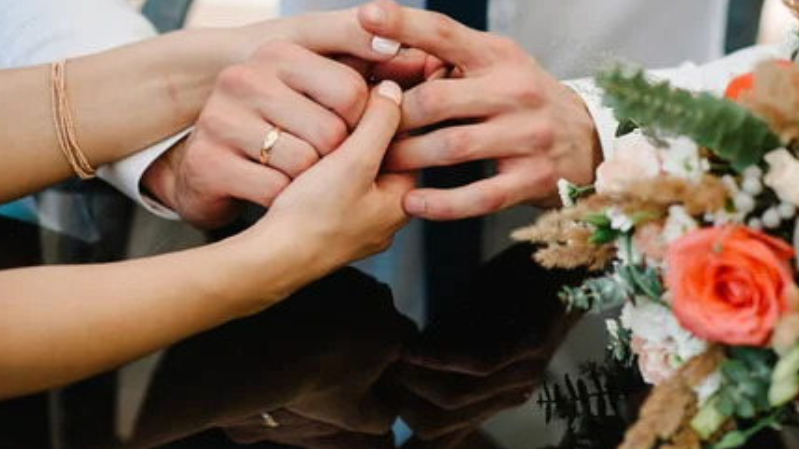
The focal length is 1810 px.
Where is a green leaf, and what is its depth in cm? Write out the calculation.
Position in the image: (690, 116)
Endpoints: (598, 81), (777, 148)
Size in the image = √((777 − 598)² + (148 − 81)²) = 191 px
Real size ≈ 8.2 cm
Distance from the camera = focal length × real size / size in the image = 1810 × 8.2 / 191 = 77.7 cm
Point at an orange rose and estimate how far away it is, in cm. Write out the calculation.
Position in the image: (729, 284)
Endpoints: (665, 263), (788, 302)
Size in the image = √((788 − 665)² + (302 − 263)²) = 129 px
Real size ≈ 5.6 cm
Distance from the camera = focal length × real size / size in the image = 1810 × 5.6 / 129 = 78.6 cm
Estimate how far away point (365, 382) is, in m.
0.90
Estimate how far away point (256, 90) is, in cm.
104.8
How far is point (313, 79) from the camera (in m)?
1.05
